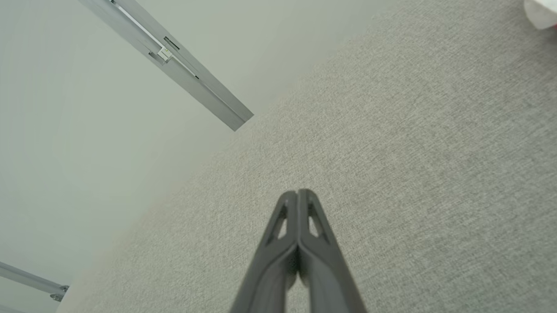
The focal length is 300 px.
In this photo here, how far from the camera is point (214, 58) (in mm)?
681

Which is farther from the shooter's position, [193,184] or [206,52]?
[206,52]

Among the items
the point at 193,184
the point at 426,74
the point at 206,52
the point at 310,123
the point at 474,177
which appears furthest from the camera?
the point at 206,52

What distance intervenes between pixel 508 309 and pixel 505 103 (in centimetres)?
11.2

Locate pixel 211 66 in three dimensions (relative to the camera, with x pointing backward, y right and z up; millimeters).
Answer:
(-691, -149, 199)

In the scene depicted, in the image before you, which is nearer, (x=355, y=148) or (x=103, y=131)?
(x=355, y=148)

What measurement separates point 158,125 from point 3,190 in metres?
0.50

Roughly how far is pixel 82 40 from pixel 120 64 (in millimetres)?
80

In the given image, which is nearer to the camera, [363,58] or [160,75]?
[363,58]

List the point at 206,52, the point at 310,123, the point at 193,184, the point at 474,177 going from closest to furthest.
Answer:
1. the point at 474,177
2. the point at 310,123
3. the point at 193,184
4. the point at 206,52

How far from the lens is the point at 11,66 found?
642mm

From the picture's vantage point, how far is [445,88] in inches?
8.01

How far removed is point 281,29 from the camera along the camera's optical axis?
649mm

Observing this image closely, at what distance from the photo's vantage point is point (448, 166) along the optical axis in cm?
16.7

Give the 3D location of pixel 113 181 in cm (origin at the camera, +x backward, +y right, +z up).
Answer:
(-85.2, -46.2, -7.0)

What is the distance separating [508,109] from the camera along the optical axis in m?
0.16

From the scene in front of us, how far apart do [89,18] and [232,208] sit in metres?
0.56

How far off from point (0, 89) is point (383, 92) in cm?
81.7

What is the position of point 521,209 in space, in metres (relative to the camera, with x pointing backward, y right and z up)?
(-0.132, 0.111, -0.024)

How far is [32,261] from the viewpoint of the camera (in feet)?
3.33

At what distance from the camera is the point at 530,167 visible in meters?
0.14

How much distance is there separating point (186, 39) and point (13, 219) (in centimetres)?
78.2

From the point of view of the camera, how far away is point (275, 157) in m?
0.29
